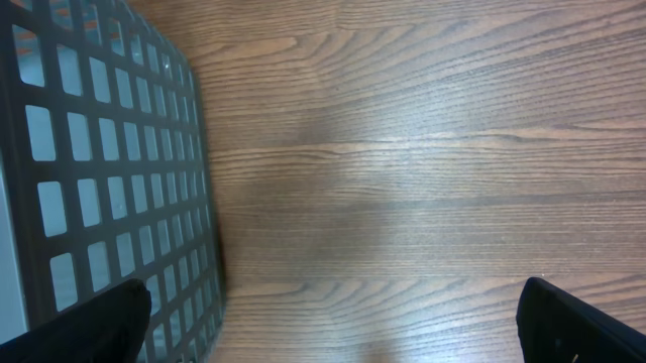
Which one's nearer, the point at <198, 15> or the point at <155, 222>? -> point at <155, 222>
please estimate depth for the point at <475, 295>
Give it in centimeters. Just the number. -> 36.4
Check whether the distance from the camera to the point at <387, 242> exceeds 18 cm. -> Yep.
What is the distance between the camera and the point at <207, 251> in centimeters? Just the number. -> 33.4
